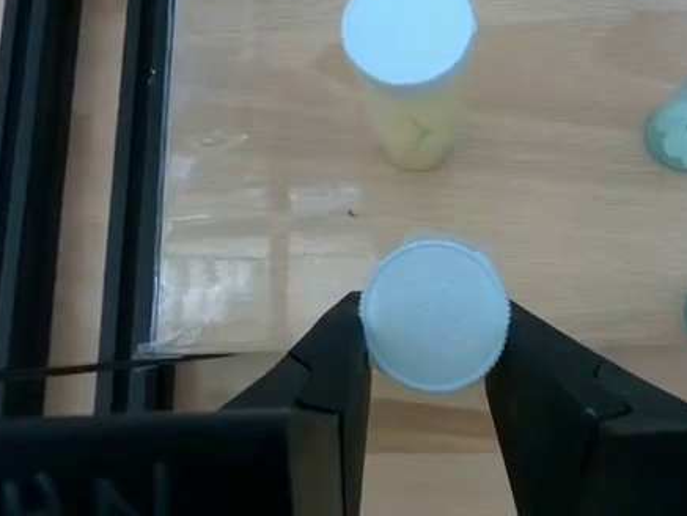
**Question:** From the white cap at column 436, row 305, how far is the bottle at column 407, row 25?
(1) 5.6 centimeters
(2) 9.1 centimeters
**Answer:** (1)

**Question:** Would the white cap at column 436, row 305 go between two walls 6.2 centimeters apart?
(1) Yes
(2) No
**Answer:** (1)

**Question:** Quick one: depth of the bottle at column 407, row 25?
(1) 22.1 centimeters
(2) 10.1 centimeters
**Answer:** (2)

